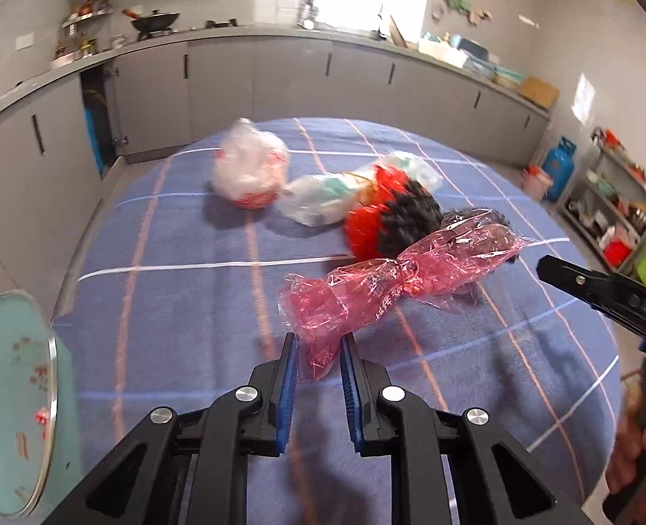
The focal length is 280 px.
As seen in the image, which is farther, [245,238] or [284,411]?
[245,238]

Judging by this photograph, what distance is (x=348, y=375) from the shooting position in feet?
0.294

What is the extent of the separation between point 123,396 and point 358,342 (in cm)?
14.2

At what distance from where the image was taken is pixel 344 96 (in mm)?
1533

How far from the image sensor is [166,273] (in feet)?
0.560

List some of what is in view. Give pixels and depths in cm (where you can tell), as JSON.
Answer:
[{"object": "shelf rack", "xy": [612, 212]}, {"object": "red bag", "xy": [365, 228], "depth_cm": 18.2}, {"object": "crinkled pink plastic bag", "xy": [390, 282], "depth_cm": 12.2}, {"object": "round pale green glass lid", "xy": [0, 395]}, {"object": "blue checked tablecloth", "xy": [182, 301], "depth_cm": 15.9}, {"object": "blue gas cylinder", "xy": [557, 170]}]

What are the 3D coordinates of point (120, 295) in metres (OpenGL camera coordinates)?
(-0.135, -0.020, -0.149)

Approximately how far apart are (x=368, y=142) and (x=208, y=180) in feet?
0.793

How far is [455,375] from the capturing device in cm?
15.6

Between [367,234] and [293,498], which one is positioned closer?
[293,498]

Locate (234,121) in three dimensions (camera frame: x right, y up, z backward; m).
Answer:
(-0.525, 0.855, -1.472)

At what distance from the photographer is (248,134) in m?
0.202

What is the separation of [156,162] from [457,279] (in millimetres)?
1822

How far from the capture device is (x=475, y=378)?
155mm

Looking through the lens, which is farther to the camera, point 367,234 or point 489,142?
point 489,142

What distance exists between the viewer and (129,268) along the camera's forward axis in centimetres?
16.6

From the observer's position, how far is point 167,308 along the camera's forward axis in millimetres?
153

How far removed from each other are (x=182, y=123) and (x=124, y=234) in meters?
1.574
